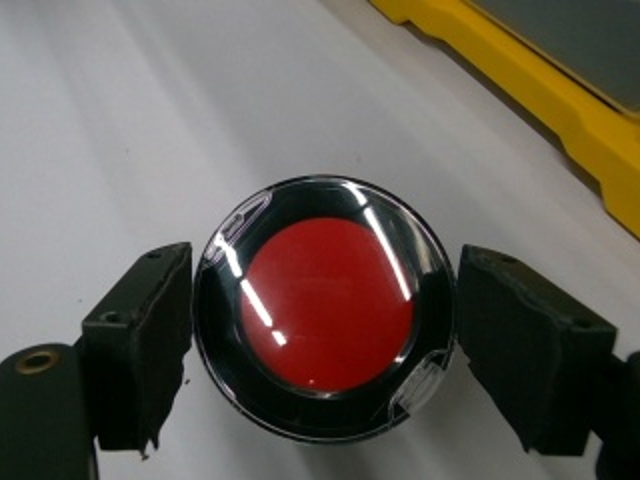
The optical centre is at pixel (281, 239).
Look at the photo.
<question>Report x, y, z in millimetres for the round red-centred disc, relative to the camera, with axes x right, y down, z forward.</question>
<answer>(9, 10, 85)</answer>
